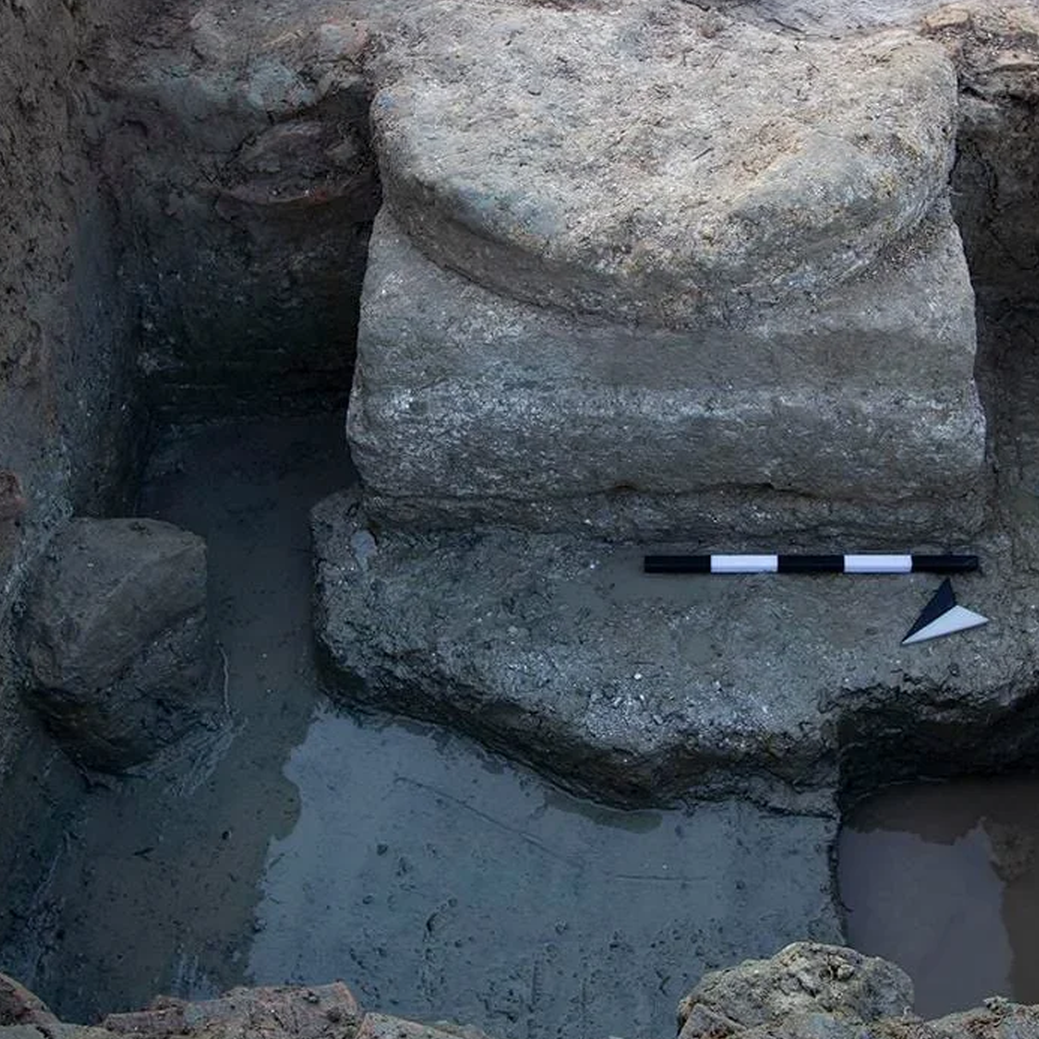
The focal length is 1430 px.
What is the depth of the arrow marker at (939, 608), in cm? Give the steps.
Edges: (901, 643), (954, 590)
Real size across the view ≈ 14.9 cm
Apparent size = √((954 - 901)² + (643 - 590)²) = 75 px
Distance = focal length · real size / apparent size = 1430 · 14.9 / 75 = 284.1 cm
